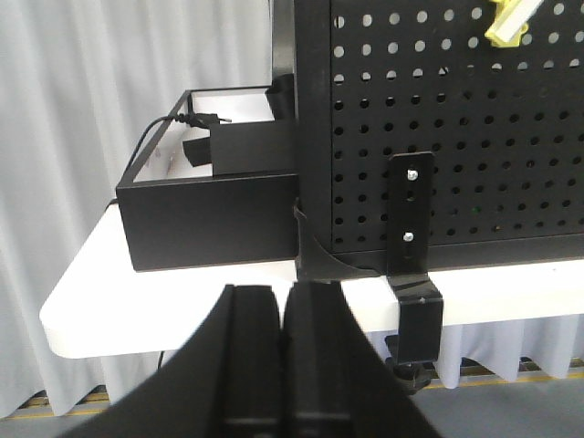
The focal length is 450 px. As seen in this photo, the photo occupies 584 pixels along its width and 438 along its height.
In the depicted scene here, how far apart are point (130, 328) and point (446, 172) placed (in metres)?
0.234

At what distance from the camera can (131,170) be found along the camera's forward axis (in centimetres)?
36.4

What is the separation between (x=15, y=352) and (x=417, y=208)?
129.1cm

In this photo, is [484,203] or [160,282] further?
[160,282]

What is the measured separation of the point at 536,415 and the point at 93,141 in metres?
1.320

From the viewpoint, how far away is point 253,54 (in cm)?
98.7

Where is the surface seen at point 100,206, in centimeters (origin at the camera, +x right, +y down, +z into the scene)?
(-42.7, 1.8, 108.4)

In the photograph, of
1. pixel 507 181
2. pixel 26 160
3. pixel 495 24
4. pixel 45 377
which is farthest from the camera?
pixel 45 377

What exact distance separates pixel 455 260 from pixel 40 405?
136.3 cm

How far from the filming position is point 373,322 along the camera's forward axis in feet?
1.010

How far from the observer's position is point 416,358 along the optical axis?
315mm

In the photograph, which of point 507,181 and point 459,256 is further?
point 459,256

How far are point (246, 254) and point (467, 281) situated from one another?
16.3 centimetres

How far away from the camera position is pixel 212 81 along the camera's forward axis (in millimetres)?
1003

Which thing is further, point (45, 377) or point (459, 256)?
point (45, 377)

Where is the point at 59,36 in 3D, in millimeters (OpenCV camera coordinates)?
(-452, -336, 936)

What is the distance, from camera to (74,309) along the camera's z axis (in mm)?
314

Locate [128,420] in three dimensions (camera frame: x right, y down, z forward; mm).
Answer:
(-21, 31, 63)

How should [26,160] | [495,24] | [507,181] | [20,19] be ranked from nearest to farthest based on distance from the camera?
[495,24], [507,181], [20,19], [26,160]

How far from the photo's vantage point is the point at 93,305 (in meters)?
0.317

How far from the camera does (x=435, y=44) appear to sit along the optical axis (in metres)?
0.264

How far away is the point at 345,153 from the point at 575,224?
0.574 feet

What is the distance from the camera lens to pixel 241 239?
345mm
